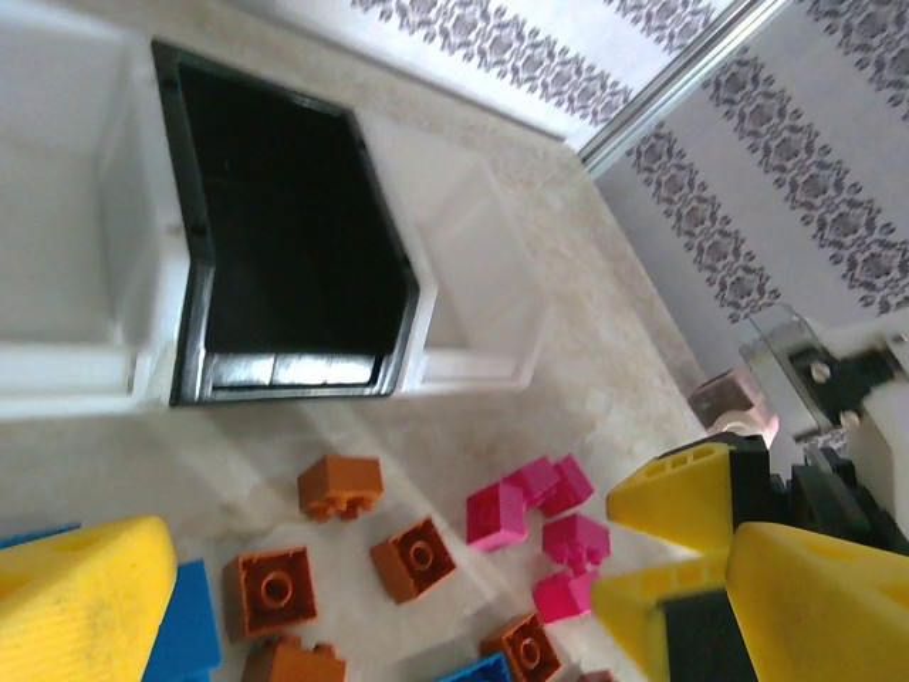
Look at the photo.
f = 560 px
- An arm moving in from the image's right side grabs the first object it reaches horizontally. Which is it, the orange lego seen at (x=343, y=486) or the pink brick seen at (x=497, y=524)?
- The pink brick.
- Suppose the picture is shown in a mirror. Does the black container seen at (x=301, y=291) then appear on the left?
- No.
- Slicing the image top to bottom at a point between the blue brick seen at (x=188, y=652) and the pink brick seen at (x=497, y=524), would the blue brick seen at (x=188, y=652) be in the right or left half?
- Left.
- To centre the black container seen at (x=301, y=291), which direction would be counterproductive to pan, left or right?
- Right.
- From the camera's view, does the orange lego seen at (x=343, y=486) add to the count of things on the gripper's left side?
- Yes.
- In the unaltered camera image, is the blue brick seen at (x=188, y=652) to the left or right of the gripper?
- Left.
